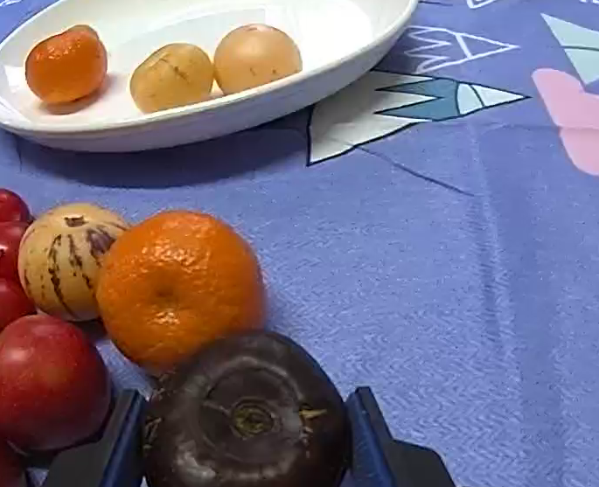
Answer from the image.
What's the distance to the spot at x=429, y=309 from the camera position?
About 160 mm.

Work out which of the spot at x=574, y=162 and the spot at x=36, y=356 is closer to the camera.
The spot at x=36, y=356.

What's nearer the camera in this picture, the spot at x=312, y=119 or the spot at x=518, y=250?
The spot at x=518, y=250.

How far off is the spot at x=233, y=372 from whoever took this picture?
About 113 mm.

Estimate the distance from the camera to the spot at x=471, y=225.
About 182 mm.

Compute the norm of the vector from the spot at x=518, y=250 to the spot at x=471, y=225.
About 20 mm.

